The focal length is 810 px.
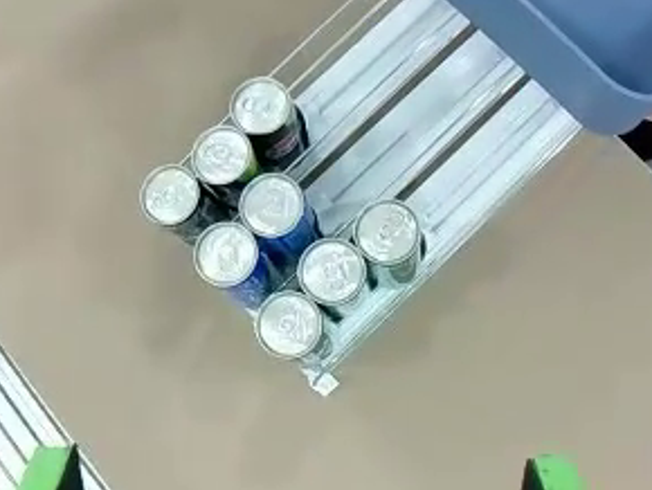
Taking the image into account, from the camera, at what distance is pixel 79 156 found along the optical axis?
82.0 centimetres

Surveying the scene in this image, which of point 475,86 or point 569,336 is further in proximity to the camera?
point 475,86

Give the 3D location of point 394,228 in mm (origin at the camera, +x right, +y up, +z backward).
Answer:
(52, 13, -621)

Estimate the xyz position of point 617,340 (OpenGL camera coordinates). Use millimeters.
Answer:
(270, -88, -717)

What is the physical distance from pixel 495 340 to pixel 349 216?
0.18 meters

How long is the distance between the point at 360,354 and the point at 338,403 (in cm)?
5.0

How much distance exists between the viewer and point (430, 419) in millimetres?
726

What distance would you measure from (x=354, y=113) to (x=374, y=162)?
5.4 cm

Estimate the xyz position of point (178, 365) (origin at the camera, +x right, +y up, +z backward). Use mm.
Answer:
(-141, -115, -765)

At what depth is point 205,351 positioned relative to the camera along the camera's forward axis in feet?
2.51

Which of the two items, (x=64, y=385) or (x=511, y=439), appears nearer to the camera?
(x=511, y=439)

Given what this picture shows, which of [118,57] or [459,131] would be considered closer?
[459,131]

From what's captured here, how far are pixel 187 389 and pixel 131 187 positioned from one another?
0.21 metres

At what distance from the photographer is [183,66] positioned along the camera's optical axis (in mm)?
824

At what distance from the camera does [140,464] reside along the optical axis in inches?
29.55

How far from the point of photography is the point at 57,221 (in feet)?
2.66

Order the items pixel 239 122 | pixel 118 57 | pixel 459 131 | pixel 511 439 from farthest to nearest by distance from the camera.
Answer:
pixel 118 57 → pixel 459 131 → pixel 511 439 → pixel 239 122

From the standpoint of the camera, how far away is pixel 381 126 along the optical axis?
779 millimetres

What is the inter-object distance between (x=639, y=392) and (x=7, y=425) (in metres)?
0.71

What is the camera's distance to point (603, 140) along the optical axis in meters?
0.75

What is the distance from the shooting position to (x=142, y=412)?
29.93 inches

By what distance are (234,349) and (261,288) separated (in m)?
0.10

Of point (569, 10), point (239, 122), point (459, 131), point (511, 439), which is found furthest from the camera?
point (459, 131)
